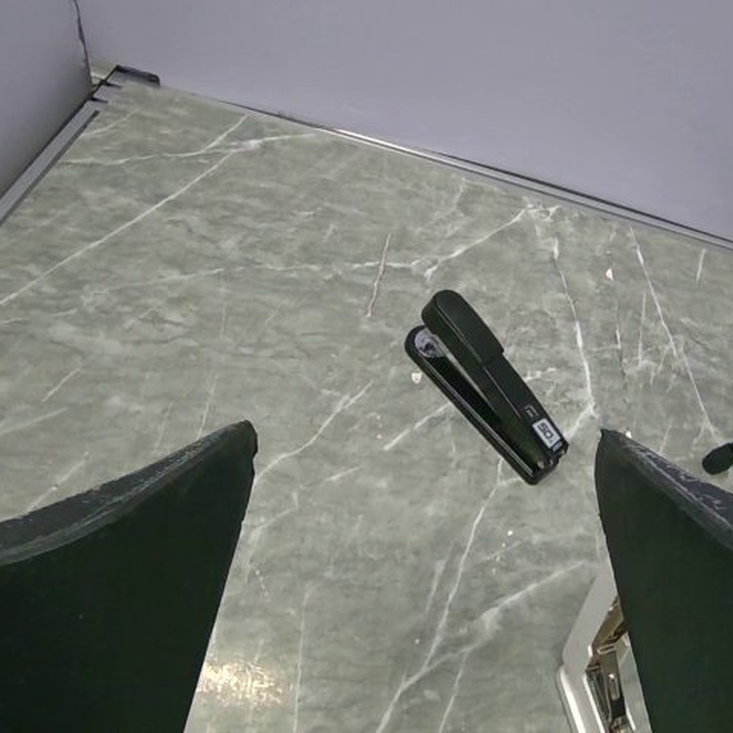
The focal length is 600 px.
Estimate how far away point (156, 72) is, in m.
0.601
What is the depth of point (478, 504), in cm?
41.1
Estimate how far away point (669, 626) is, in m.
0.099
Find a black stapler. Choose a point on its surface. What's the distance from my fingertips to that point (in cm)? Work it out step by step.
Where the fingertips would meet: at (423, 441), depth ~ 14.9 cm
Black stapler: at (490, 396), depth ~ 42.8 cm
Forward = object depth - fingertip depth = 42.8 - 14.9 = 27.9 cm
Right of the fingertips ~ 3.7 cm
Down from the fingertips ~ 0.1 cm
Distance = sqrt(forward**2 + right**2 + down**2) = sqrt(27.9**2 + 3.7**2 + 0.1**2) = 28.1 cm
